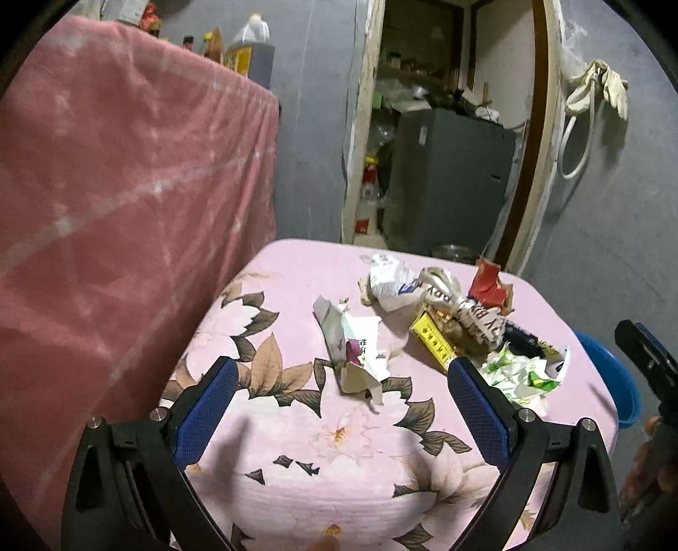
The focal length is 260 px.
whats closer to the camera the pink-draped counter near 126,190 or the crumpled white paper near 391,281
A) the pink-draped counter
B) the crumpled white paper
Answer: A)
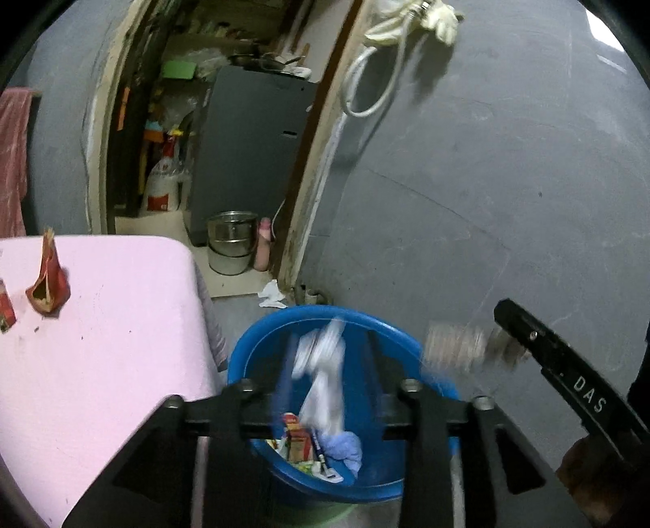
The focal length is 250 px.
whats closer to the camera the round blue plastic bin near 260,345 or the spot at pixel 209,366
A) the round blue plastic bin near 260,345
B) the spot at pixel 209,366
Answer: B)
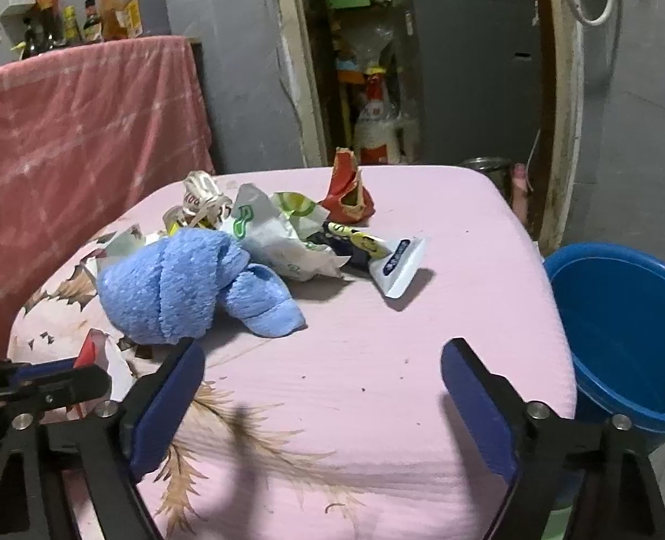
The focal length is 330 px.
whats closer to the camera the doorway near 429,51 or the spot at pixel 237,251
A) the spot at pixel 237,251
B) the doorway near 429,51
Answer: A)
